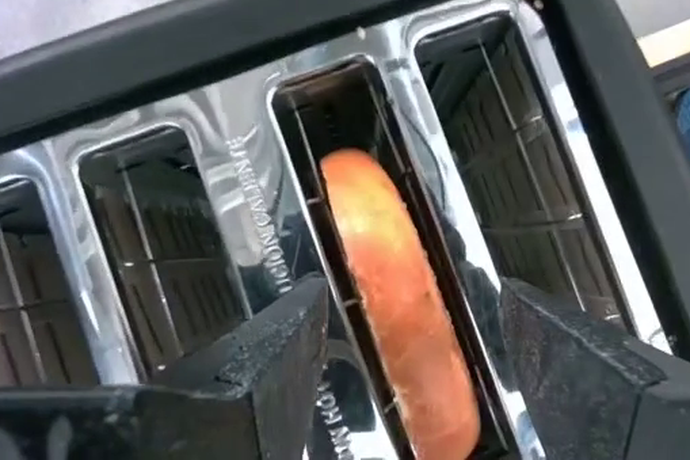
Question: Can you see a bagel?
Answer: Yes

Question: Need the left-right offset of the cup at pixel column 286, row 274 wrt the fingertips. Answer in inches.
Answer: Cup not found

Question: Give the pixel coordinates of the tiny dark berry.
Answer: Tiny dark berry not visible

